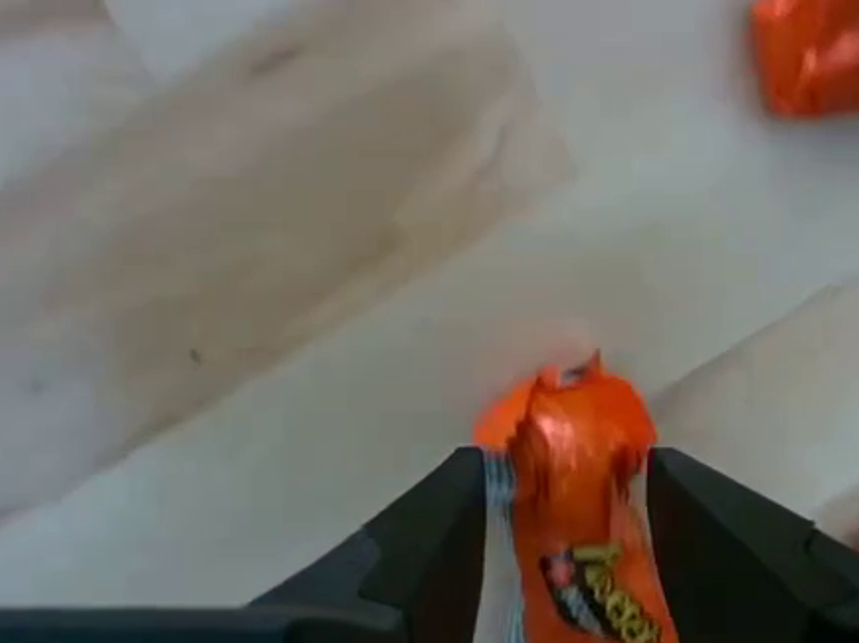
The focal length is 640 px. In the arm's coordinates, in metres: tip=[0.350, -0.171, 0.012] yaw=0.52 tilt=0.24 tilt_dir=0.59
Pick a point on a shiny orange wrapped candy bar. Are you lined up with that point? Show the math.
Shiny orange wrapped candy bar: pixel (576, 535)
Where the gripper would land: (569, 473)
Gap right in the picture ≈ -0.002 m
Gap up in the picture ≈ -0.006 m
Picture right, in the arm's axes = (cos(yaw), sin(yaw)) = (cos(0.52), sin(0.52)) = (0.868, 0.497)
Picture up, in the arm's axes = (-sin(yaw), cos(yaw)) = (-0.497, 0.868)
Move = gap right * picture right + gap up * picture up = -0.002 * (0.868, 0.497) + (-0.006) * (-0.497, 0.868) = (0.001, -0.006) m
Target = tip + move = (0.350, -0.171) + (0.001, -0.006) = (0.351, -0.177) m
Length of the move = sqrt(0.001^2 + (-0.006)^2) = 0.006 m
Lined up (within 0.02 m)? 0.006 < 0.02, so yes
